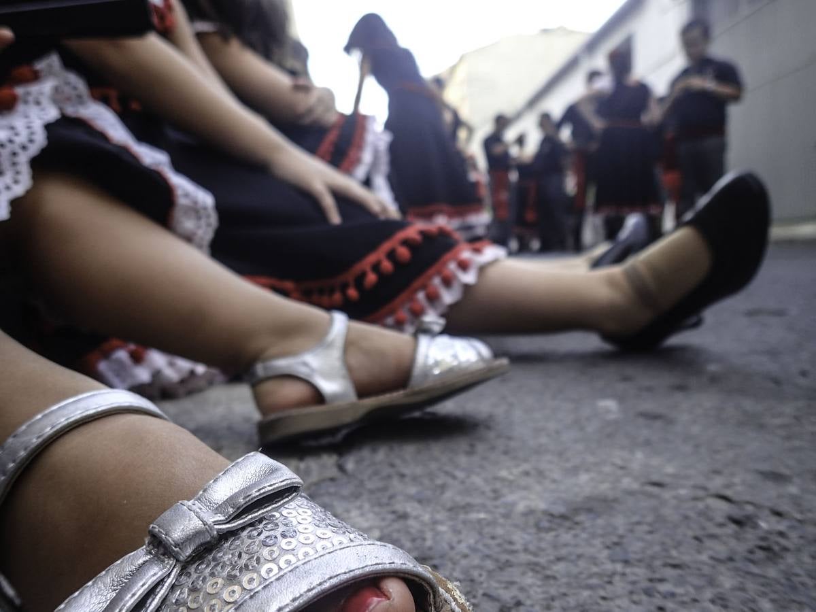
What would you say the width of the black high-heeled shoe located at (727, 249) is? Measure in centimeters. Use a full sentence.
=> Edge to edge, the black high-heeled shoe located at (727, 249) spans 7.9 centimeters.
So how long's the silver sandal located at (341, 396)? Measure in centimeters. Use a full sentence.
=> Along its longest axis, the silver sandal located at (341, 396) measures 18.0 centimeters.
How wide is the silver sandal located at (341, 396) from the gripper's point of view? Measure in centimeters. Use a full sentence.
=> The silver sandal located at (341, 396) measures 7.7 centimeters across.
